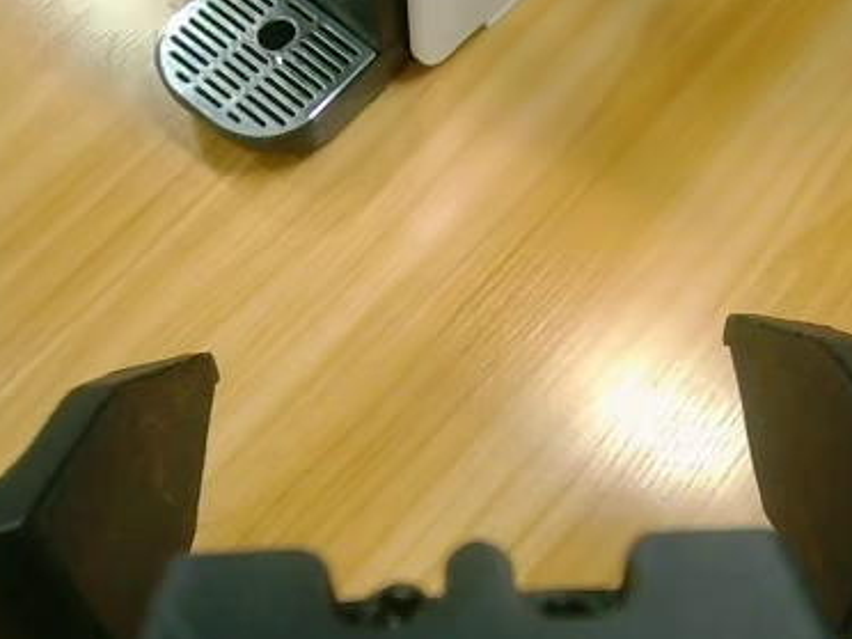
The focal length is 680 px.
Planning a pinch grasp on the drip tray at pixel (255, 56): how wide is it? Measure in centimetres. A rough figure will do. 9 cm.
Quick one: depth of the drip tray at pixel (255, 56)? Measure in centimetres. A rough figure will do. 31 cm.
